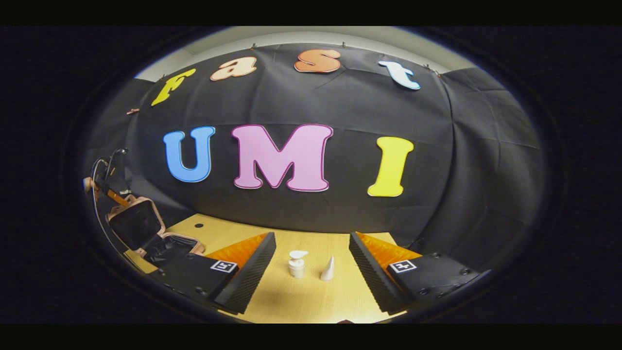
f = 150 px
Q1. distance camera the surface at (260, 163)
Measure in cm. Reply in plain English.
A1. Roughly 49.4 cm from the viewpoint.

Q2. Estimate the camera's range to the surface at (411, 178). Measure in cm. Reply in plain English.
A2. Roughly 50.0 cm.

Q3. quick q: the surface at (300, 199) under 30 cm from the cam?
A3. no

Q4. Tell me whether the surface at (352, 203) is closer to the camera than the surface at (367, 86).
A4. no

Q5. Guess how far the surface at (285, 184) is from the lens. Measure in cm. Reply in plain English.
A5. It's 53.3 cm away.

